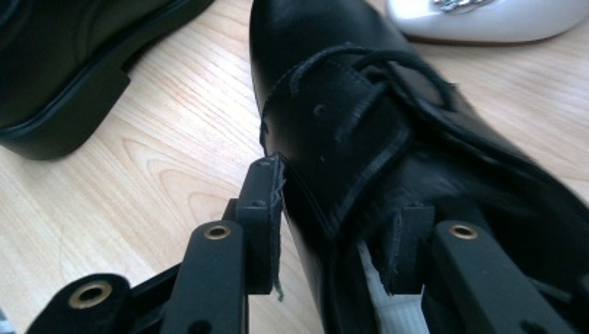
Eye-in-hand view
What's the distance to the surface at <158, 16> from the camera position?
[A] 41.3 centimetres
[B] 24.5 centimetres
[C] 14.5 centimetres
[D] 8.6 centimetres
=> [B] 24.5 centimetres
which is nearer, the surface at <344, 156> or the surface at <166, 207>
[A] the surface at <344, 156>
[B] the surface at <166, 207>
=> [A] the surface at <344, 156>
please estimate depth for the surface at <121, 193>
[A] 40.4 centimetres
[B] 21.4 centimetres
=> [B] 21.4 centimetres
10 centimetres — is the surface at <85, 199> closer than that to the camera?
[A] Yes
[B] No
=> [B] No
